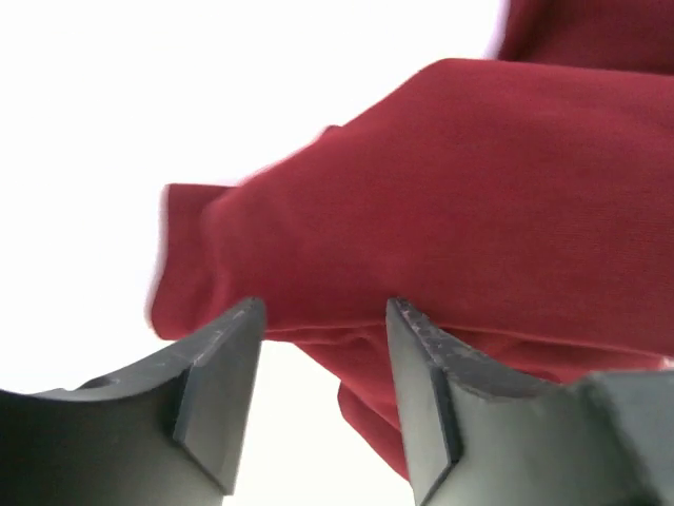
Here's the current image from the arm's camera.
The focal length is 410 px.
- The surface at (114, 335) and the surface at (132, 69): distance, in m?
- around 0.14 metres
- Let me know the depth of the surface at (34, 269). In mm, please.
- around 189 millimetres
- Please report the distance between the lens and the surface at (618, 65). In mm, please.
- around 169 millimetres
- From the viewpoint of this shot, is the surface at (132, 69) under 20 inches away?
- yes
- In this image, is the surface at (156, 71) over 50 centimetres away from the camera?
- no
